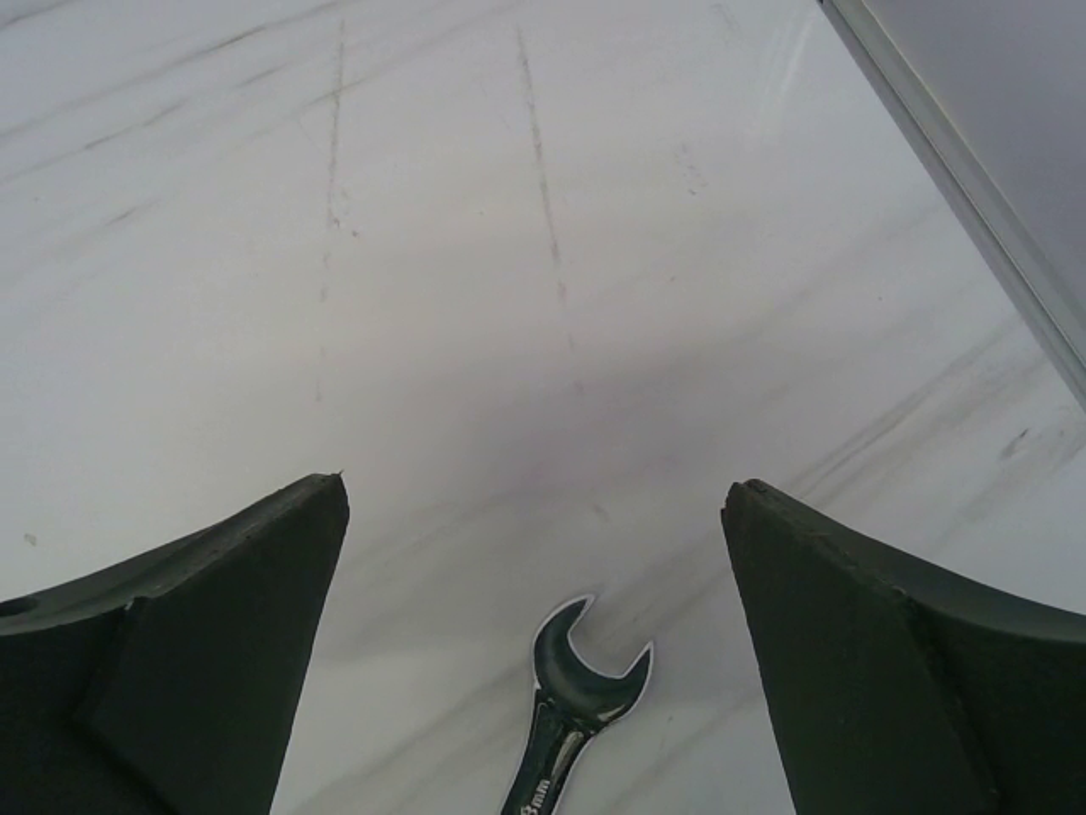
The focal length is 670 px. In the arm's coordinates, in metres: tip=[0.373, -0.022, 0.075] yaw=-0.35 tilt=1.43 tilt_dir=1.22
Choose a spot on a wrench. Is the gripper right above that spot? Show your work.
Wrench: at (579, 700)
Going straight down, the gripper lands at: (528, 586)
Offset right in the picture ≈ 0.015 m
Offset up in the picture ≈ -0.034 m
Picture right, in the arm's axes = (cos(yaw), sin(yaw)) = (cos(-0.35), sin(-0.35)) = (0.939, -0.343)
Picture up, in the arm's axes = (-sin(yaw), cos(yaw)) = (0.343, 0.939)
Move = offset right × picture right + offset up × picture up = 0.015 × (0.939, -0.343) + (-0.034) × (0.343, 0.939) = (0.002, -0.037) m
New position = tip + move = (0.373, -0.022) + (0.002, -0.037) = (0.375, -0.059) m
Distance to move = √(0.002² + (-0.037)²) = 0.037 m
Lined up (within 0.02 m)? 0.037 ≥ 0.02, so no
